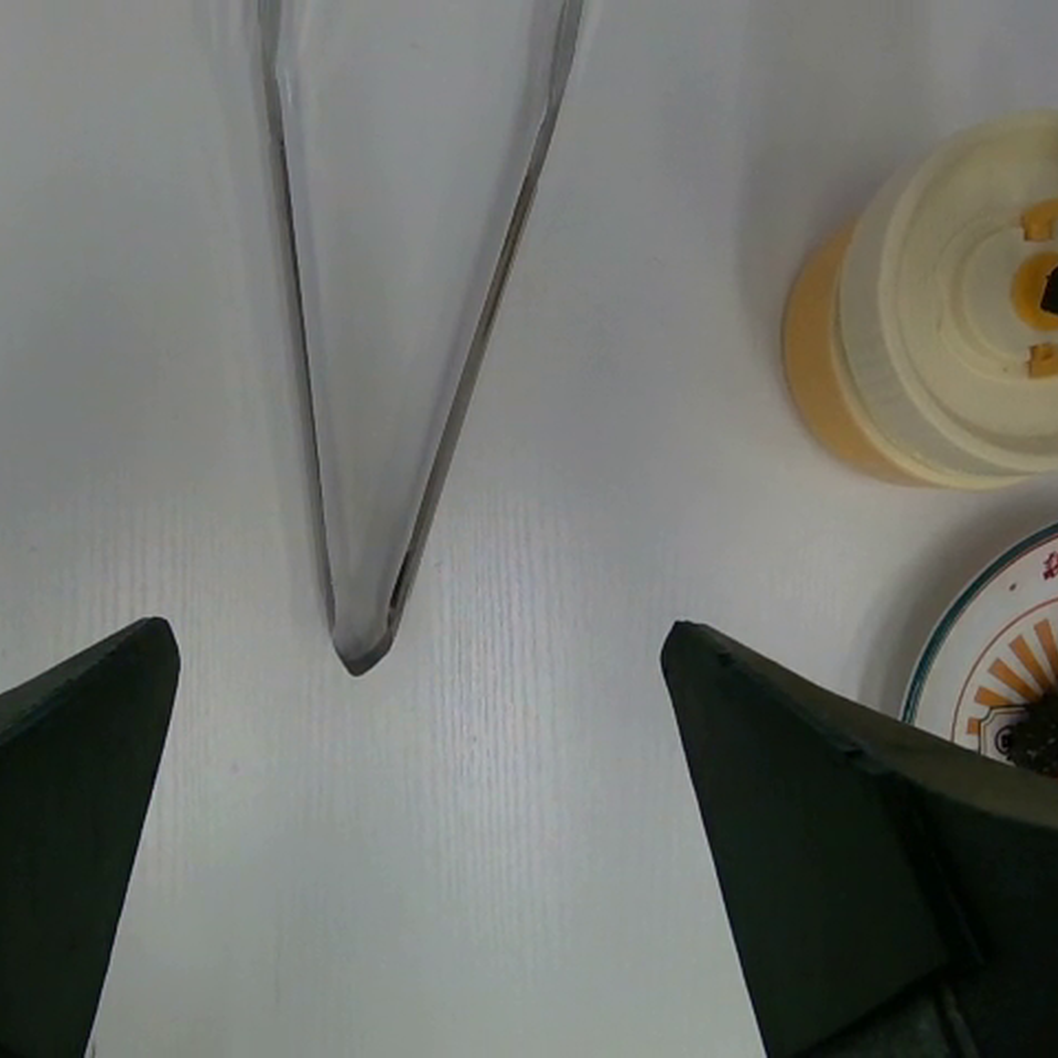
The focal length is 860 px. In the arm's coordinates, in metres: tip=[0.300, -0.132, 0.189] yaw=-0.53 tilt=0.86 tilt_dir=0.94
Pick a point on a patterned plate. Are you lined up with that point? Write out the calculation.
Patterned plate: at (1003, 640)
Going straight down, the gripper lands at: (372, 579)
Offset right in the image ~ 0.262 m
Offset up in the image ~ -0.024 m
Image right, in the arm's axes = (cos(yaw), sin(yaw)) = (cos(-0.53), sin(-0.53)) = (0.863, -0.506)
Image up, in the arm's axes = (-sin(yaw), cos(yaw)) = (0.506, 0.863)
Move = offset right * image right + offset up * image up = 0.262 * (0.863, -0.506) + (-0.024) * (0.506, 0.863) = (0.214, -0.153) m
Goal = tip + move = (0.300, -0.132) + (0.214, -0.153) = (0.514, -0.285) m
Distance to move = sqrt(0.214**2 + (-0.153)**2) = 0.263 m
Lined up (within 0.02 m)? 0.263 >= 0.02, so no
